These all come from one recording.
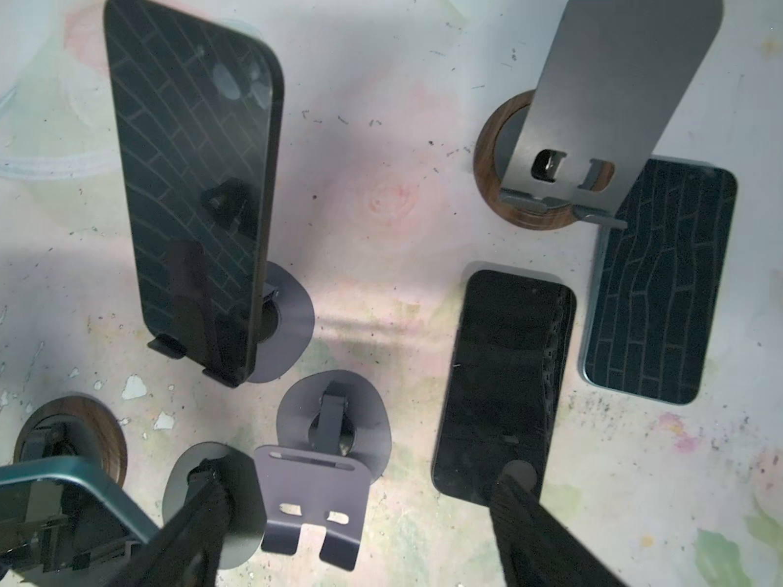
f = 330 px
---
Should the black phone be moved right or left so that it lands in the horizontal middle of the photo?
Left
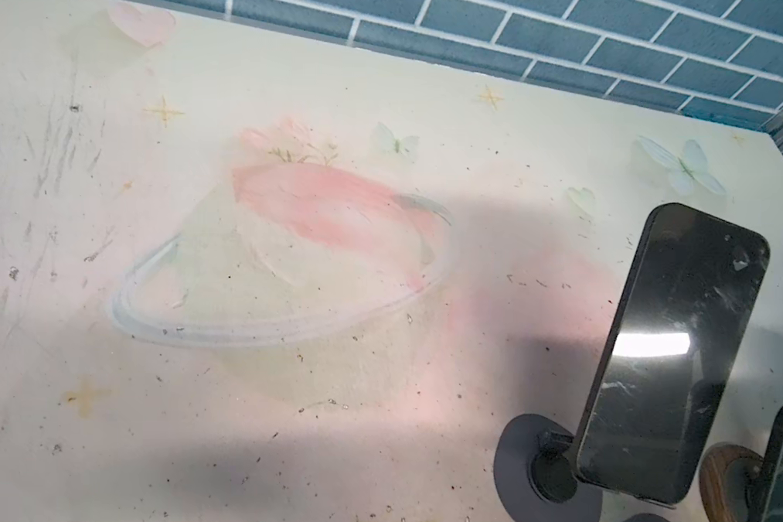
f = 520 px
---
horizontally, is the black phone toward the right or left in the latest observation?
Right
